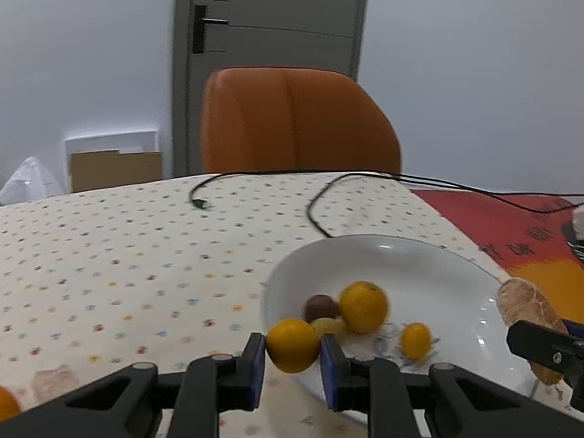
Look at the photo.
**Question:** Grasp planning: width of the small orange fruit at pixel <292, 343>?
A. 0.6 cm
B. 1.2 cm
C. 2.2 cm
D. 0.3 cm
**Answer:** C. 2.2 cm

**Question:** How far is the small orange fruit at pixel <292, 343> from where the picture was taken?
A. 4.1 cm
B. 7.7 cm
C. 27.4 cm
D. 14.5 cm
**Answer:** D. 14.5 cm

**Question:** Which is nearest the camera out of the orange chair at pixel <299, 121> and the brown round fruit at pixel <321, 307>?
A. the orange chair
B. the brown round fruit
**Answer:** B. the brown round fruit

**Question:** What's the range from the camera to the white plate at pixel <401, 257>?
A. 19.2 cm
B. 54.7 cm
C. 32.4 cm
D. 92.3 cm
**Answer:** C. 32.4 cm

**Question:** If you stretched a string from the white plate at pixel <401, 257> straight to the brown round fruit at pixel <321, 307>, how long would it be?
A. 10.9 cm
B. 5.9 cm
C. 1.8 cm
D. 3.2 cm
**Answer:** A. 10.9 cm

